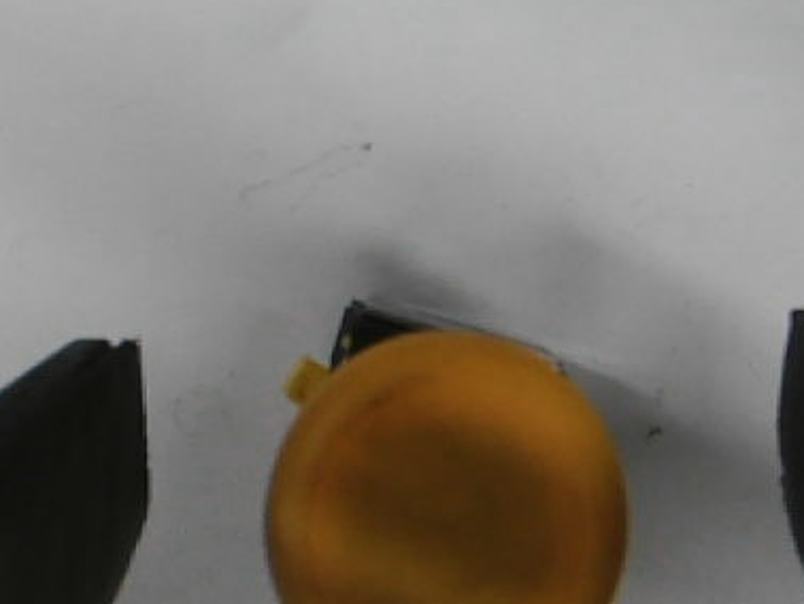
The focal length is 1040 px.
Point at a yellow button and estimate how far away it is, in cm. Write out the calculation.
Location: (447, 507)
Edge pixels: (266, 522), (626, 522)
Size in pixels = 626 - 266 = 360 px
True size ≈ 3.8 cm
Distance from the camera = focal length · true size / size in pixels = 1040 · 3.8 / 360 = 11.0 cm
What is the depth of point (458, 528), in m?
0.109
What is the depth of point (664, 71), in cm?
19.3
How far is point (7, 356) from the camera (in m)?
0.181
